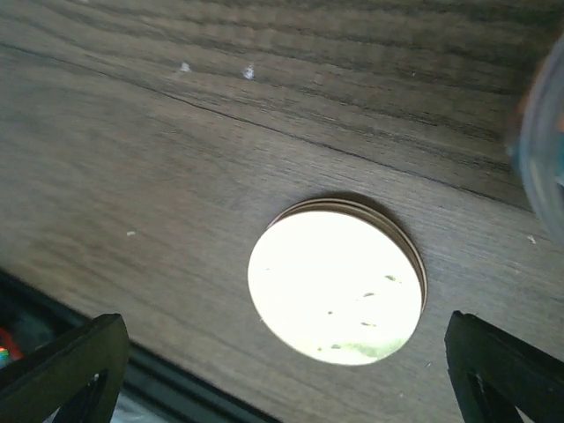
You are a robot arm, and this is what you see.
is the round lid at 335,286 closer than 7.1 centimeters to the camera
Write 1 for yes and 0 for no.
0
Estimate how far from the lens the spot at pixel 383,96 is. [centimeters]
13.4 centimeters
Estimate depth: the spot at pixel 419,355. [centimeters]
16.5 centimeters
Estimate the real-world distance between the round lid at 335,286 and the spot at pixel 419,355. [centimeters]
5.6 centimeters
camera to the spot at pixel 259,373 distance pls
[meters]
0.212 meters
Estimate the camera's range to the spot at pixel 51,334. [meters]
0.276 meters
